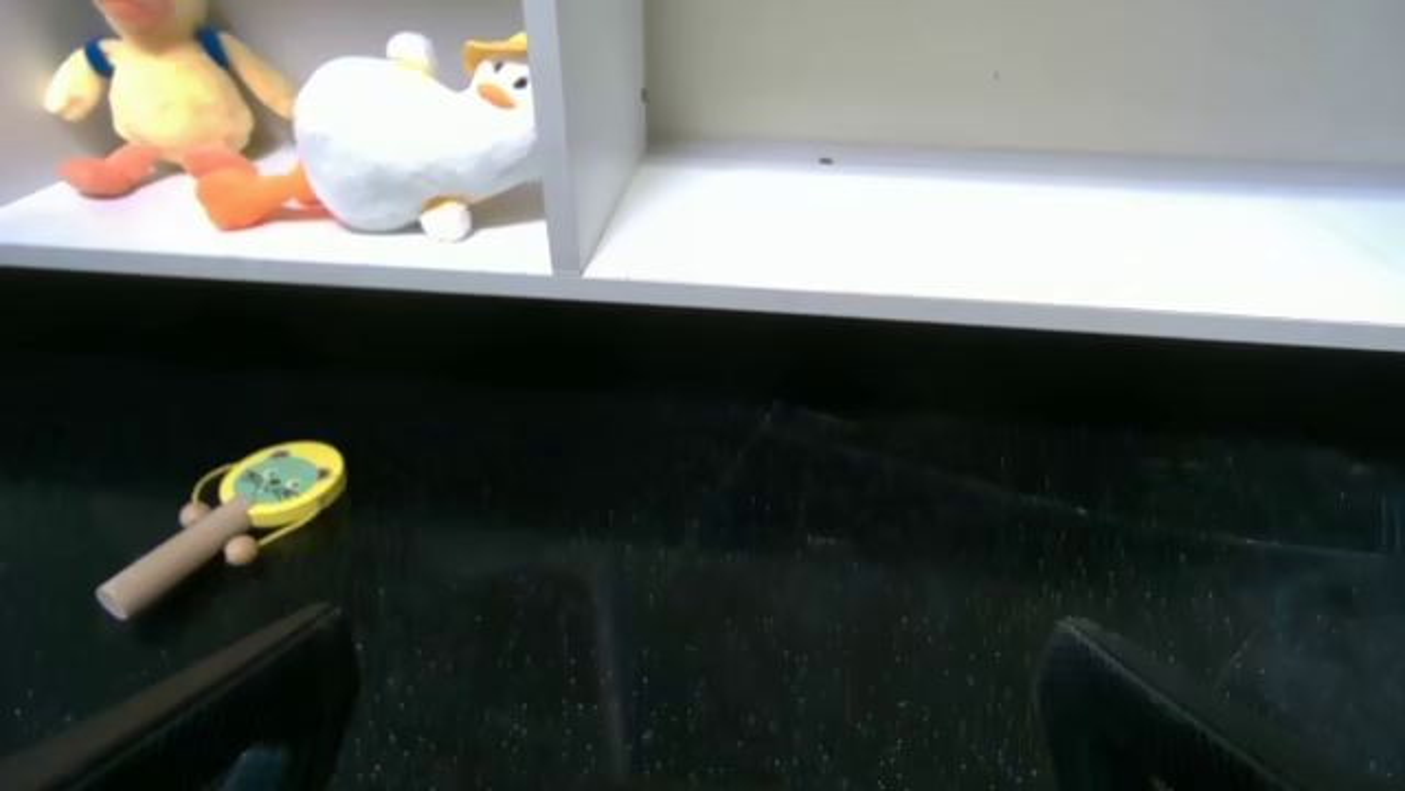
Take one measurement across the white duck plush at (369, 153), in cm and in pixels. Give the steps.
Physical size ≈ 7.6 cm
Endpoints: (369, 58), (369, 231)
Size in pixels = 231 - 58 = 173 px
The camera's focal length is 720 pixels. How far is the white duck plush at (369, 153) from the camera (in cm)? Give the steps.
Distance from the camera = focal length · physical size / size in pixels = 720 · 7.6 / 173 = 31.6 cm
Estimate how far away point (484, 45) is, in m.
0.321
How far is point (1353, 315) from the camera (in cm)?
29.3
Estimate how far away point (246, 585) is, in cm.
28.7
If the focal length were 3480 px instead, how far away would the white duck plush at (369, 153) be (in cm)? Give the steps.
Distance from the camera = focal length · physical size / size in pixels = 3480 · 7.6 / 173 = 152.9 cm
